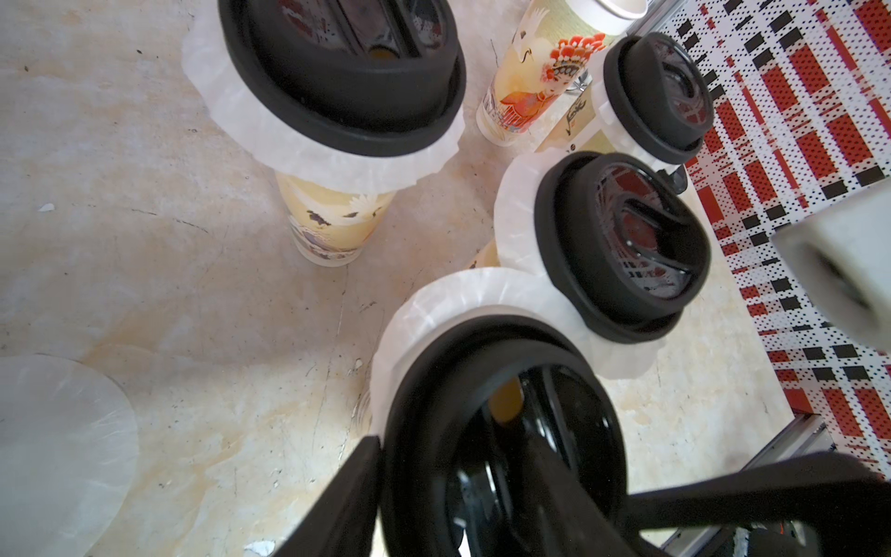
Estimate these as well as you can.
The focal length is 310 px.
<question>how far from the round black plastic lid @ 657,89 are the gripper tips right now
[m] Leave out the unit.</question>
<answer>0.216</answer>
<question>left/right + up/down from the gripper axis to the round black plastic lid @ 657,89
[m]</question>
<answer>right: 0.123 / up: 0.096</answer>
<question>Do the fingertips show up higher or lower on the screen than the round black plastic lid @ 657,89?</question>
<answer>lower</answer>
